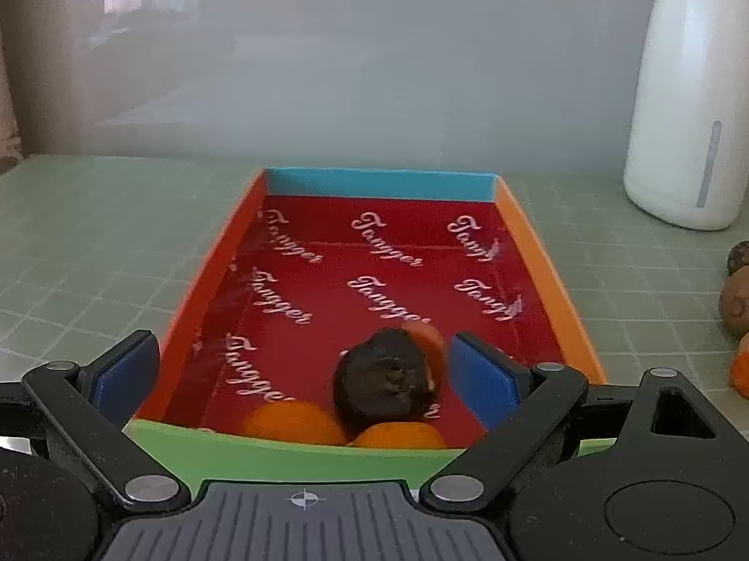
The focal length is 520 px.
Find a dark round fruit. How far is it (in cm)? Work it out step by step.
Position in the image: (380, 384)
Opposite edges: (333, 396), (426, 365)
Size in pixels = √((426 - 333)² + (396 - 365)²) = 98 px
True size ≈ 4.3 cm
Distance = focal length × true size / size in pixels = 520 × 4.3 / 98 = 22.8 cm
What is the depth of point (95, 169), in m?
0.548
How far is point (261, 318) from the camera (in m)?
0.299
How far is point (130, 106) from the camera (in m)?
0.596
